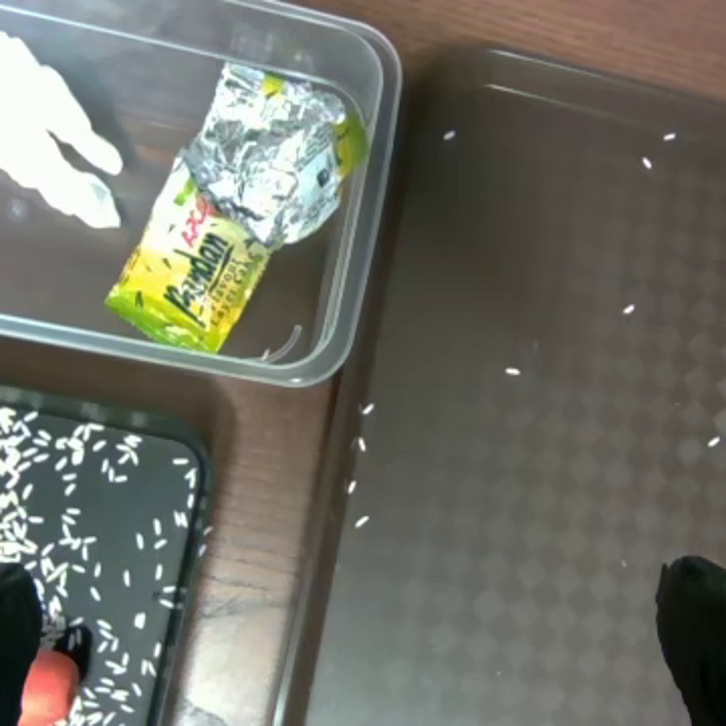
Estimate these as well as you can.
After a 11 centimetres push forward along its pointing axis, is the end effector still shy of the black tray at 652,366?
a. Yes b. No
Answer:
a. Yes
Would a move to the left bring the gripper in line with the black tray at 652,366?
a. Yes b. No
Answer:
b. No
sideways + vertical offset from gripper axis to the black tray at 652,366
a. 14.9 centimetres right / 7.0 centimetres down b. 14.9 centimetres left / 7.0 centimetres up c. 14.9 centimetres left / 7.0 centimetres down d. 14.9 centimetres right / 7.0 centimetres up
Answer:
a. 14.9 centimetres right / 7.0 centimetres down
